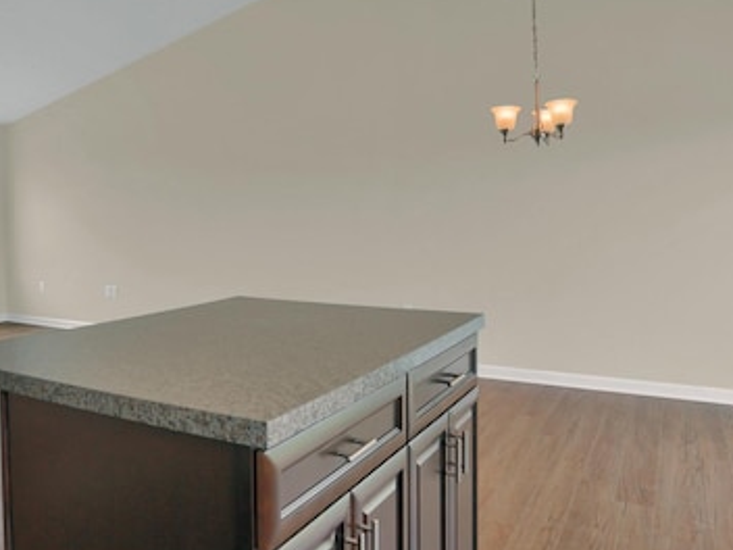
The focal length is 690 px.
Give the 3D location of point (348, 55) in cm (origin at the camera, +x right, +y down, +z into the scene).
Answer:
(-15, -177, 547)

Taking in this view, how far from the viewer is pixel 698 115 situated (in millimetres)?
4702

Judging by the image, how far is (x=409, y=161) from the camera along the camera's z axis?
5386 millimetres

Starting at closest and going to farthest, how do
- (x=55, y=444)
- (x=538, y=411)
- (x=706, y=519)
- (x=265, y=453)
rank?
(x=265, y=453) → (x=55, y=444) → (x=706, y=519) → (x=538, y=411)

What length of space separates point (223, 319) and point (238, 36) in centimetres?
443

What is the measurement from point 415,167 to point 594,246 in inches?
53.5

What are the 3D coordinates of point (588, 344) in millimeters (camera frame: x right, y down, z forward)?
(1461, 451, 5073)

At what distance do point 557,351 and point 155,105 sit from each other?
407cm

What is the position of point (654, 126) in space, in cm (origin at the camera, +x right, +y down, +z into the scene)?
(183, -99, 479)

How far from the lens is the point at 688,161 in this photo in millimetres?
4747

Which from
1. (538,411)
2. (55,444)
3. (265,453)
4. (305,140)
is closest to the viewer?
(265,453)

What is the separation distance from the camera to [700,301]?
4803 millimetres

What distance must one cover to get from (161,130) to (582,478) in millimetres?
4638

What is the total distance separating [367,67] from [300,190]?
1.14m

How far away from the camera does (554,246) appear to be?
5.08m

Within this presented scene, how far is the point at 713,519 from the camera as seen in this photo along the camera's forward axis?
3067 millimetres

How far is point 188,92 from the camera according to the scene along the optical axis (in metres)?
6.09

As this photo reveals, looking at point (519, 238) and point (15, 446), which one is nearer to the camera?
point (15, 446)

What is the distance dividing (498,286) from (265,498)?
4.29 m

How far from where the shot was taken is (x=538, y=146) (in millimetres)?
5030

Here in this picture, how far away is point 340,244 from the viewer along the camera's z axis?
5667 mm

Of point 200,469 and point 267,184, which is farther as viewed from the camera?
point 267,184

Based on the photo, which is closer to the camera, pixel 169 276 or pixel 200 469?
pixel 200 469
